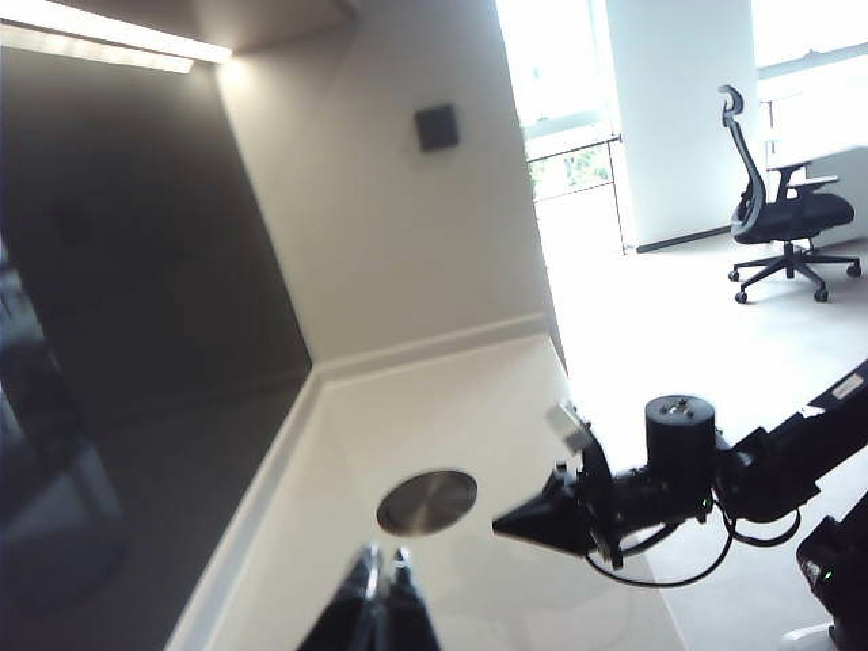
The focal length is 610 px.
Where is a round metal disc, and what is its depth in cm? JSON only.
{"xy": [426, 501], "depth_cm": 98.4}
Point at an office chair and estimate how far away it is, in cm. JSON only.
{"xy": [787, 204], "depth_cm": 303.2}
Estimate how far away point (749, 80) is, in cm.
390.1
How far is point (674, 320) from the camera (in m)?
3.113
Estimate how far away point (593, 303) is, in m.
3.616
